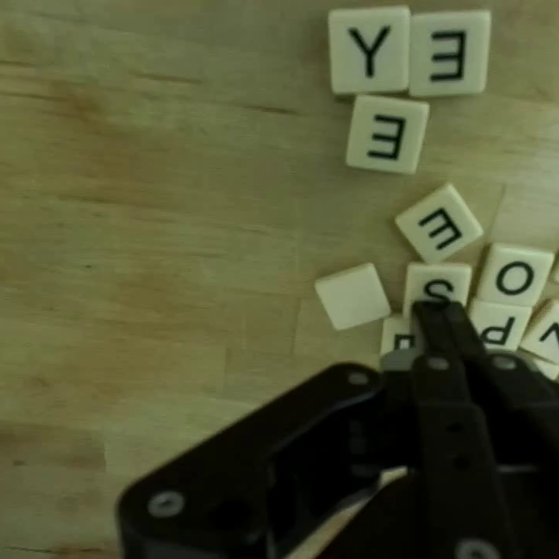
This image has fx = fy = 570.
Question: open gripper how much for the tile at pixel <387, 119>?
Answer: 0.7 inches

